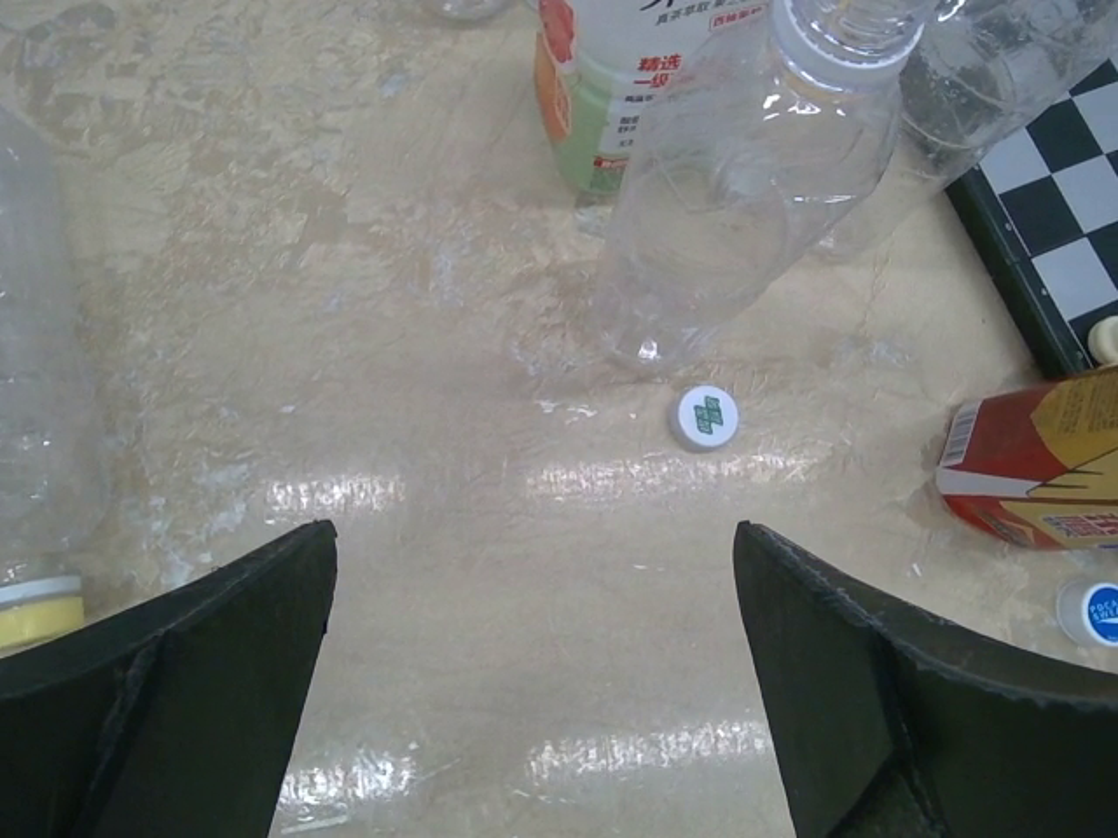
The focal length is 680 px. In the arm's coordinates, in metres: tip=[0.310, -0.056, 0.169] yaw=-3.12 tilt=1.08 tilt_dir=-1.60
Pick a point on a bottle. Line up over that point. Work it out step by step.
Bottle: at (771, 138)
Spot straight below the gripper: (510, 561)
Gap right in the image ~ 0.054 m
Gap up in the image ~ 0.091 m
Image right, in the arm's axes = (cos(yaw), sin(yaw)) = (cos(-3.12), sin(-3.12)) = (-1.000, -0.022)
Image up, in the arm's axes = (-sin(yaw), cos(yaw)) = (0.022, -1.000)
Move = gap right * image right + gap up * image up = 0.054 * (-1.000, -0.022) + 0.091 * (0.022, -1.000) = (-0.052, -0.092) m
Goal = tip + move = (0.310, -0.056) + (-0.052, -0.092) = (0.258, -0.148) m
Distance to move = sqrt((-0.052)**2 + (-0.092)**2) = 0.106 m
Lined up already (within 0.02 m)? 0.106 >= 0.02, so no
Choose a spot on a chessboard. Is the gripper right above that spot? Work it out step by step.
Chessboard: at (1038, 205)
Spot straight below the gripper: (510, 561)
Gap right in the image ~ 0.265 m
Gap up in the image ~ 0.177 m
Image right, in the arm's axes = (cos(yaw), sin(yaw)) = (cos(-3.12), sin(-3.12)) = (-1.000, -0.022)
Image up, in the arm's axes = (-sin(yaw), cos(yaw)) = (0.022, -1.000)
Move = gap right * image right + gap up * image up = 0.265 * (-1.000, -0.022) + 0.177 * (0.022, -1.000) = (-0.261, -0.183) m
Goal = tip + move = (0.310, -0.056) + (-0.261, -0.183) = (0.049, -0.239) m
Distance to move = sqrt((-0.261)**2 + (-0.183)**2) = 0.319 m
Lined up (within 0.02 m)? 0.319 >= 0.02, so no
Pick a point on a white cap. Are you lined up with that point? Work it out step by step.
White cap: at (704, 418)
Spot straight below the gripper: (510, 561)
Gap right in the image ~ 0.086 m
Gap up in the image ~ 0.064 m
Image right, in the arm's axes = (cos(yaw), sin(yaw)) = (cos(-3.12), sin(-3.12)) = (-1.000, -0.022)
Image up, in the arm's axes = (-sin(yaw), cos(yaw)) = (0.022, -1.000)
Move = gap right * image right + gap up * image up = 0.086 * (-1.000, -0.022) + 0.064 * (0.022, -1.000) = (-0.085, -0.066) m
Goal = tip + move = (0.310, -0.056) + (-0.085, -0.066) = (0.225, -0.122) m
Distance to move = sqrt((-0.085)**2 + (-0.066)**2) = 0.108 m
Lined up (within 0.02 m)? 0.108 >= 0.02, so no
